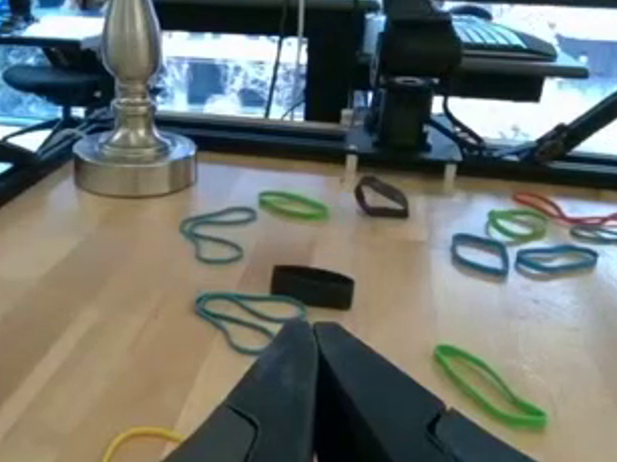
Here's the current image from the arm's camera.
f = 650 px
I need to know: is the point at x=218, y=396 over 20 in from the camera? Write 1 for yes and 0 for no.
0
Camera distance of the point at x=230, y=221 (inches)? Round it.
approximately 23 in
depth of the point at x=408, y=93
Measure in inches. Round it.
approximately 28 in
